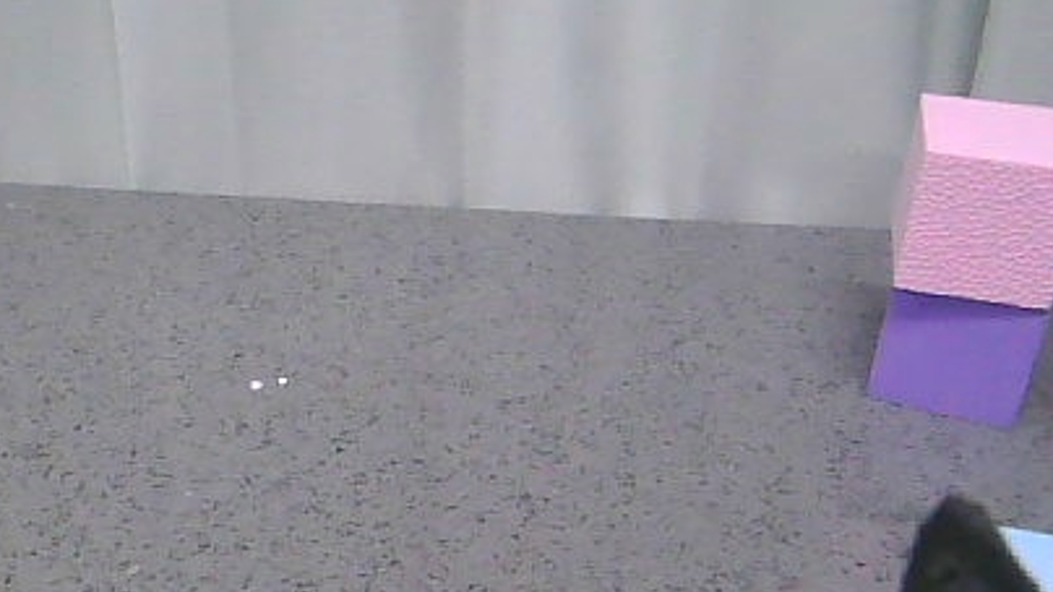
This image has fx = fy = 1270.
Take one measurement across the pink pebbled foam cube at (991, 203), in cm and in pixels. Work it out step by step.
True size: about 8.4 cm
Edges: (978, 298), (1007, 102)
Size in the image = sqrt((1007 - 978)^2 + (298 - 102)^2) = 198 px
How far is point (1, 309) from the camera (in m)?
0.601
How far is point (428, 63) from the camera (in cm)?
66.5
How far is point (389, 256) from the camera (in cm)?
65.6
